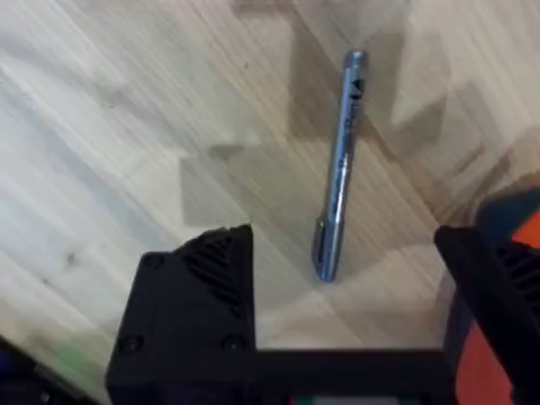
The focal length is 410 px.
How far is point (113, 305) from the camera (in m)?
0.284
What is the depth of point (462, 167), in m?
0.248
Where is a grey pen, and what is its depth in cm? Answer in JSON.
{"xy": [331, 221], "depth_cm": 25.0}
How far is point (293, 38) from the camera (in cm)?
21.4
